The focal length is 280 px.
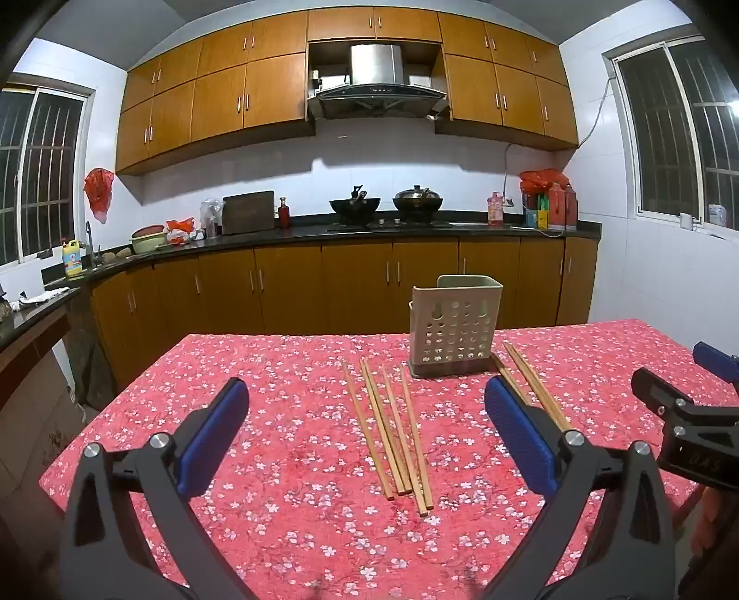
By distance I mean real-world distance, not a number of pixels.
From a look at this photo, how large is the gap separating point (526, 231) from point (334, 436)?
5.517 feet

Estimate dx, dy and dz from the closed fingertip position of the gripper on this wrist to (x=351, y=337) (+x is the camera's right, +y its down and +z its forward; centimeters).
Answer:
(-3.3, 3.8, 43.3)

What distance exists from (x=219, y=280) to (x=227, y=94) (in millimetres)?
1254

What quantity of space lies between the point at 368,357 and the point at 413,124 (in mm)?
1966

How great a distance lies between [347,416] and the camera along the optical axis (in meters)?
0.343

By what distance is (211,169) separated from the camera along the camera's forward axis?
1818mm

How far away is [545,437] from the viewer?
6.8 cm

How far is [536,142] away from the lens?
1704mm

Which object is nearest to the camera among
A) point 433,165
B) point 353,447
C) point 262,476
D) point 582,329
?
point 262,476

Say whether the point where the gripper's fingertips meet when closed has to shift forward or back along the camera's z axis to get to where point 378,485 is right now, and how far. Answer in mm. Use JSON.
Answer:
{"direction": "forward", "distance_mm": 105}

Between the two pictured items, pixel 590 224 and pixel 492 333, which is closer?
pixel 492 333

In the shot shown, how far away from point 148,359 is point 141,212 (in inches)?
55.92

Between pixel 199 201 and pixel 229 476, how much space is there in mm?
2266

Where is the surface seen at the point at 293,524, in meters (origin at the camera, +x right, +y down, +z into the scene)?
(-0.066, 0.198, 0.188)

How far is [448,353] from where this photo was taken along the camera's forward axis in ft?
1.356

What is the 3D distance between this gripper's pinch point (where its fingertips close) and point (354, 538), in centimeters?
17.2

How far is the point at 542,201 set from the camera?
181.6 centimetres

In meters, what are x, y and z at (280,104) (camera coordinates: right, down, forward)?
(-0.546, -1.223, 1.395)

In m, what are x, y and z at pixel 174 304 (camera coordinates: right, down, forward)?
(-1.259, 0.021, 1.534)

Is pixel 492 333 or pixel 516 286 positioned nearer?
pixel 492 333

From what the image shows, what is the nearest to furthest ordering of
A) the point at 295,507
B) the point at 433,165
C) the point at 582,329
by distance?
the point at 295,507 < the point at 582,329 < the point at 433,165

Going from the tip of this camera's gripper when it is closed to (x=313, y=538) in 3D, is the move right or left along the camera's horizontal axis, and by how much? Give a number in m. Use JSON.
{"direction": "left", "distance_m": 0.047}

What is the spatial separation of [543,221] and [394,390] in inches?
80.96

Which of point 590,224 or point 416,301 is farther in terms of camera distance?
point 590,224

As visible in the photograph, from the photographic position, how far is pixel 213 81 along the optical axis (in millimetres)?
1281

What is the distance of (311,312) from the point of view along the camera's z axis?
1.597 metres

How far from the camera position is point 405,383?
1.323 ft
